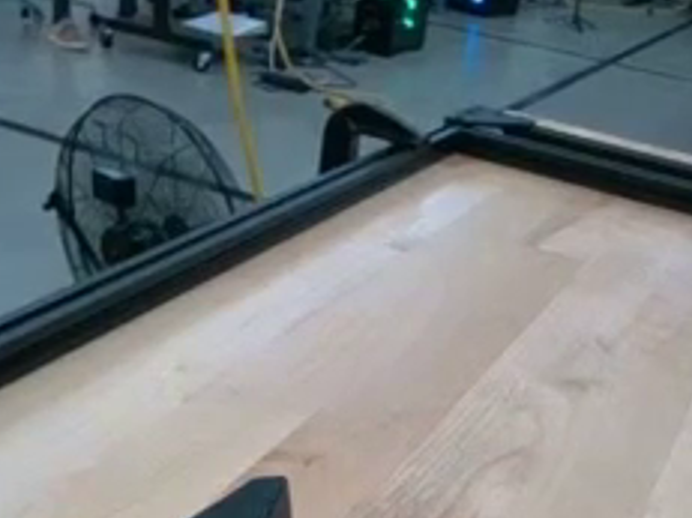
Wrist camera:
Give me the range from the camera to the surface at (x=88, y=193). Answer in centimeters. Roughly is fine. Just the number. 197
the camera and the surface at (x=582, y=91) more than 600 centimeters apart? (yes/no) no
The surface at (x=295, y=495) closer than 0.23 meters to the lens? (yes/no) no
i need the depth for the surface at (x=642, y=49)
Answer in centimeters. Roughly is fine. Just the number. 462
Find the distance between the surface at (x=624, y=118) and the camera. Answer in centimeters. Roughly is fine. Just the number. 354
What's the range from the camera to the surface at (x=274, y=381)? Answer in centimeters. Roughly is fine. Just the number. 44
